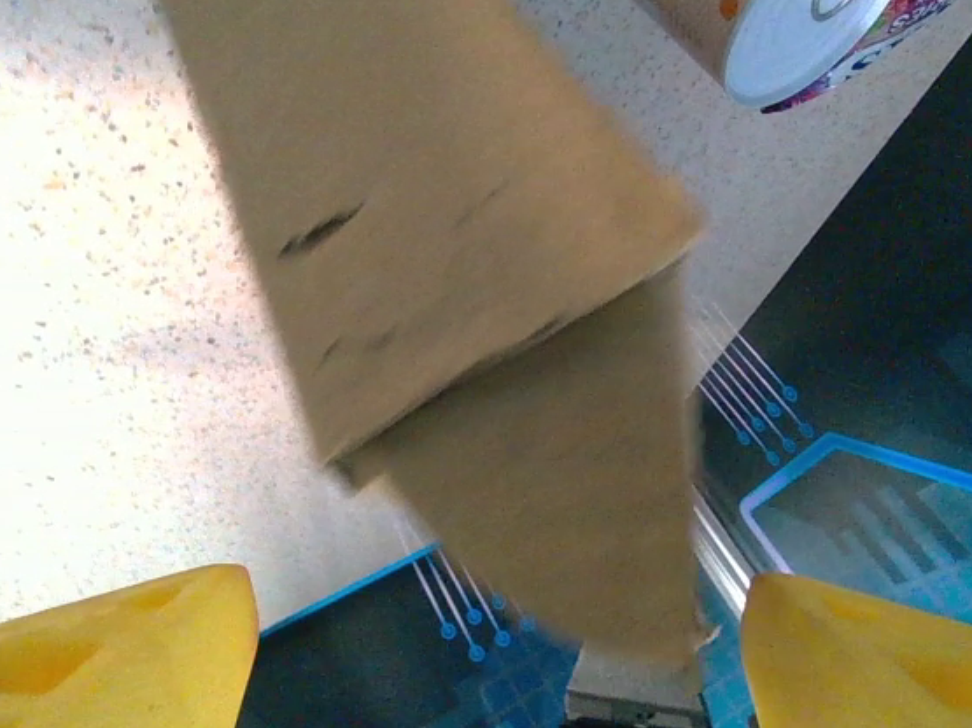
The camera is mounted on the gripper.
How far am I from the can at (766, 11), measured at the fingertips (cm)?
=> 21.3
